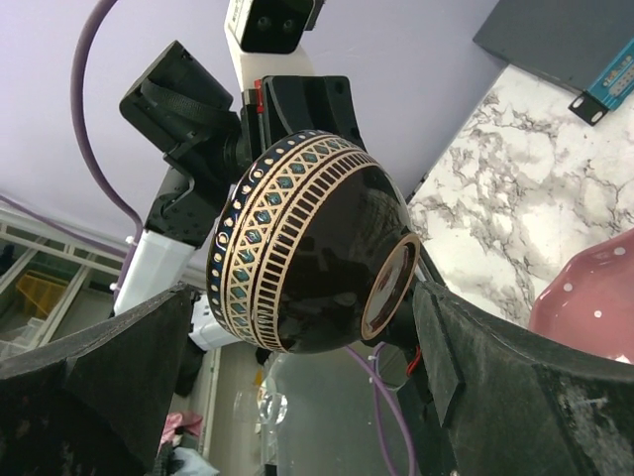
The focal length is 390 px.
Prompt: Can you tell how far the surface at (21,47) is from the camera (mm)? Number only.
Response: 561

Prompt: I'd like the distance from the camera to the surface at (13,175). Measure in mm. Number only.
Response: 667

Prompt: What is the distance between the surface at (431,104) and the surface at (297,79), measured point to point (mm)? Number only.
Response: 497

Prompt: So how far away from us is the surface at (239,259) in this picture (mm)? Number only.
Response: 148

